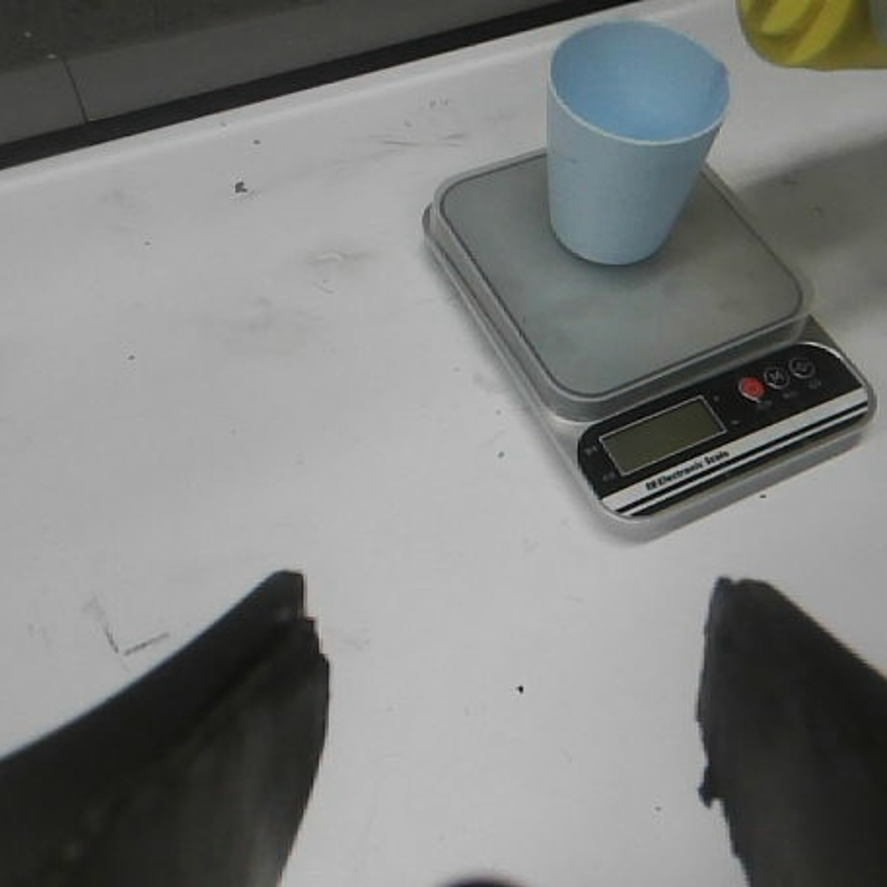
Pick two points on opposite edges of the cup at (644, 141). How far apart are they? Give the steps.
Actual size ≈ 6.8 cm
Opposite edges: (547, 141), (712, 141)
Apparent size = 712 - 547 = 165 px
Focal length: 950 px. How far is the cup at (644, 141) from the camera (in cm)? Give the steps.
Distance = focal length · actual size / apparent size = 950 · 6.8 / 165 = 39.2 cm
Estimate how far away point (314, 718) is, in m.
0.113
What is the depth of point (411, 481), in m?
0.414
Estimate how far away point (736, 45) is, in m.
0.610
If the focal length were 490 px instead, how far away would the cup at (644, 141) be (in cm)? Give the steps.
Distance = focal length · actual size / apparent size = 490 · 6.8 / 165 = 20.2 cm
